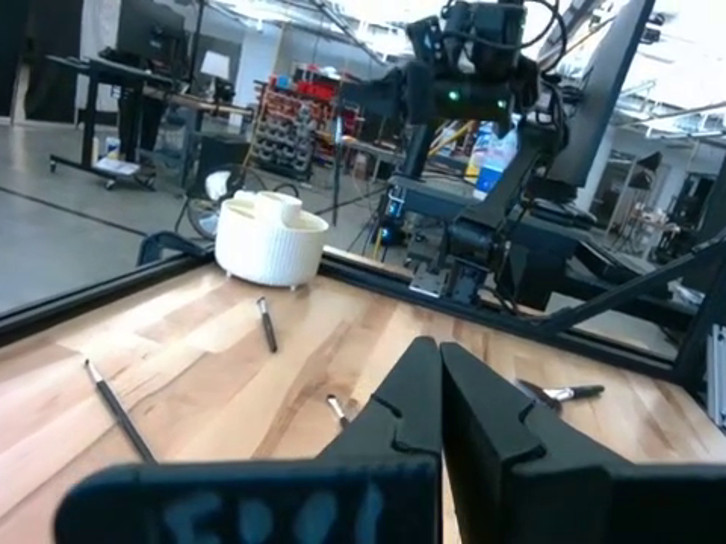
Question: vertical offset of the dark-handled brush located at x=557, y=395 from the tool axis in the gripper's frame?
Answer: 19.7 cm down

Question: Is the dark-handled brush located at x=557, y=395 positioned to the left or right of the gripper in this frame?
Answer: Right

